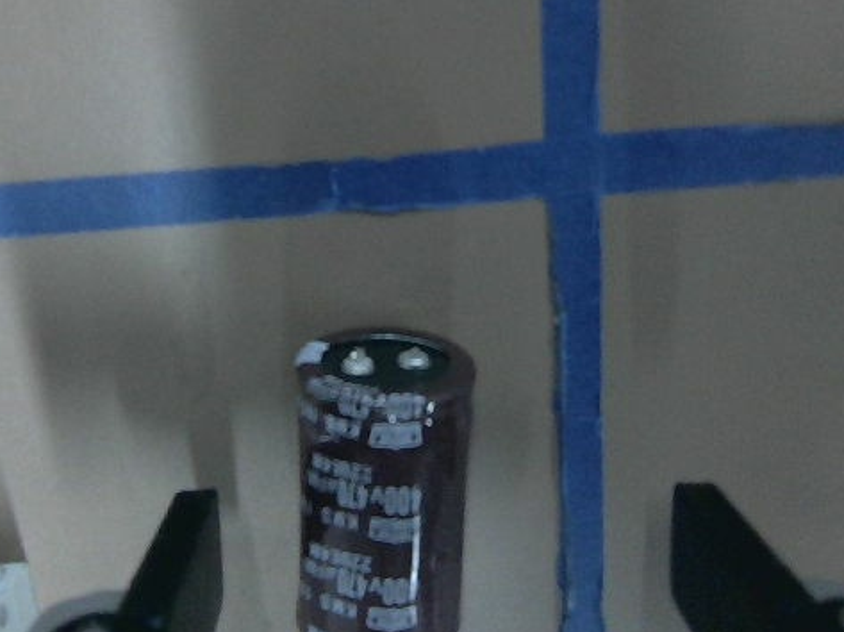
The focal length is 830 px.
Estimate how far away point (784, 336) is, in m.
0.155
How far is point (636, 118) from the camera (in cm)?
14.5
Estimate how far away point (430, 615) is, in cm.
13.8
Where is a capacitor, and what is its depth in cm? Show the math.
Position in the image: (384, 393)
Edges: (302, 486), (464, 486)
Apparent size = 464 - 302 = 162 px
True size ≈ 2.7 cm
Depth = focal length * true size / apparent size = 830 * 2.7 / 162 = 13.8 cm
